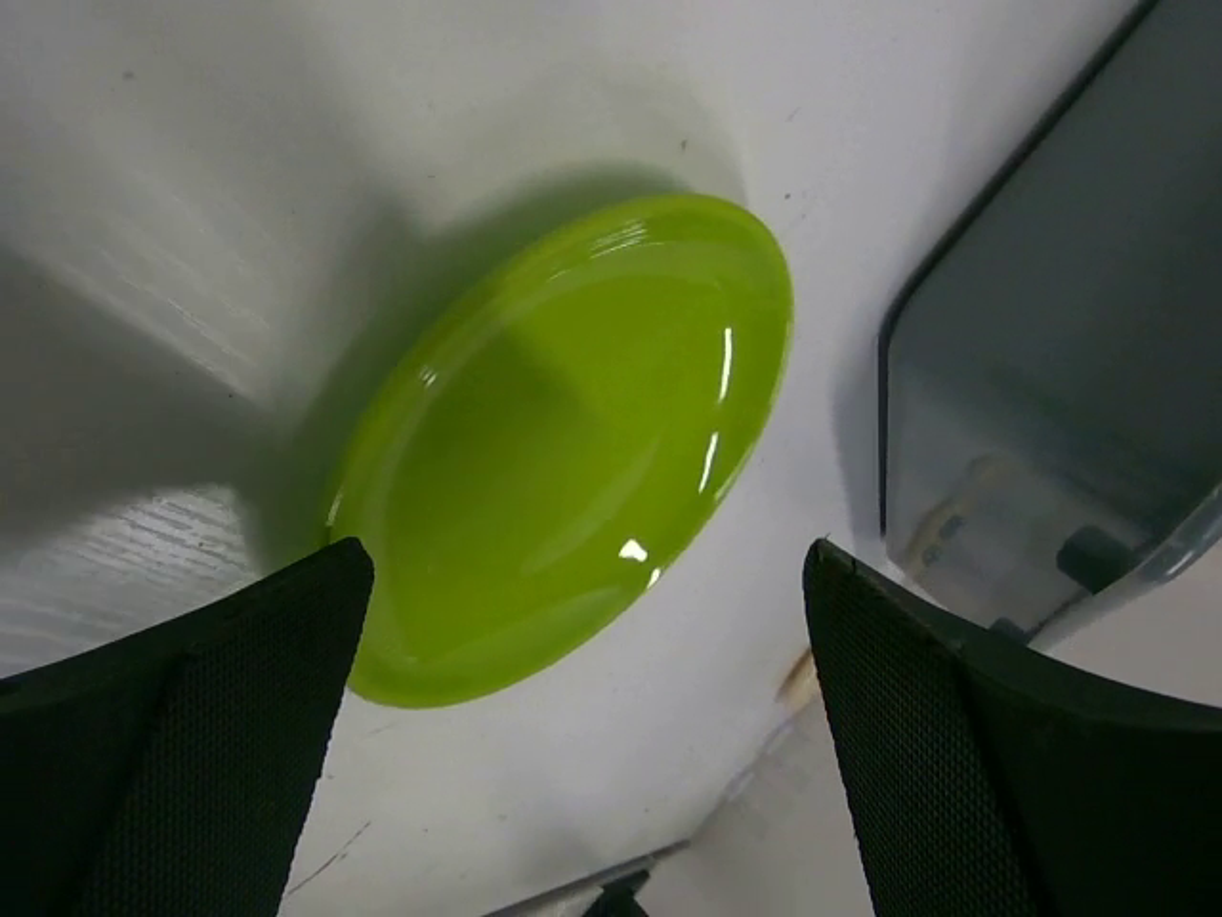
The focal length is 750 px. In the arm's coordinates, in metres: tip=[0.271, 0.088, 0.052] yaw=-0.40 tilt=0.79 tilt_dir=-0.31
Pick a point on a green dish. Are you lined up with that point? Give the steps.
Green dish: at (558, 438)
Spot straight below the gripper: (470, 455)
Offset right in the image ≈ 0.025 m
Offset up in the image ≈ -0.012 m (measured parallel to the ground, though from here the point appears above the landing spot)
Image right, in the arm's axes = (cos(yaw), sin(yaw)) = (cos(-0.40), sin(-0.40)) = (0.921, -0.389)
Image up, in the arm's axes = (-sin(yaw), cos(yaw)) = (0.389, 0.921)
Move = offset right · image right + offset up · image up = 0.025 · (0.921, -0.389) + (-0.012) · (0.389, 0.921) = (0.018, -0.021) m
Target = tip + move = (0.271, 0.088) + (0.018, -0.021) = (0.289, 0.067) m
Length of the move = √(0.018² + (-0.021)²) = 0.028 m
Lined up (within 0.02 m)? 0.028 ≥ 0.02, so no
